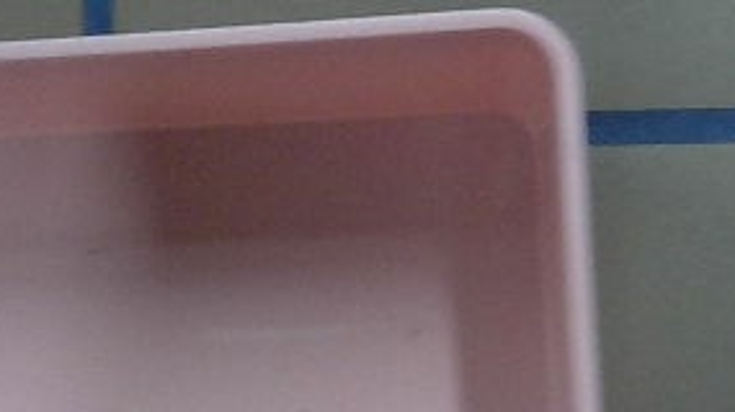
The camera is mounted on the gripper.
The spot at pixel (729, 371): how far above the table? 0.0 cm
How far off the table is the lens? 34.3 cm
